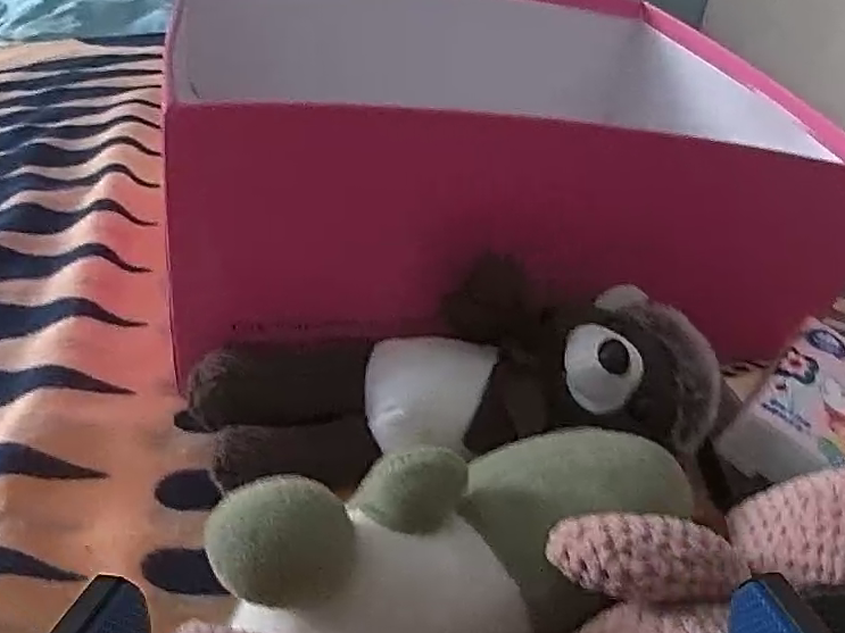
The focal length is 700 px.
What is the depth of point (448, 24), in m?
0.38
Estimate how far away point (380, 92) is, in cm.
39.8
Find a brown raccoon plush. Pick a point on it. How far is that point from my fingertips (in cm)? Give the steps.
Where the fingertips would meet: at (441, 563), depth ≈ 13.1 cm
Brown raccoon plush: at (516, 366), depth ≈ 20.8 cm
Forward = object depth - fingertip depth = 20.8 - 13.1 = 7.7 cm
Right of the fingertips ≈ 2.2 cm
Down from the fingertips ≈ -3.9 cm
Distance = √(forward² + right² + down²) = √(7.7² + 2.2² + (-3.9)²) = 8.9 cm
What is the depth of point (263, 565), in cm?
11.9
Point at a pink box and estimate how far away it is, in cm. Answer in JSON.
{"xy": [365, 125], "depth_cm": 17.5}
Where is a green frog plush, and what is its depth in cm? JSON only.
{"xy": [428, 566], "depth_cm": 14.0}
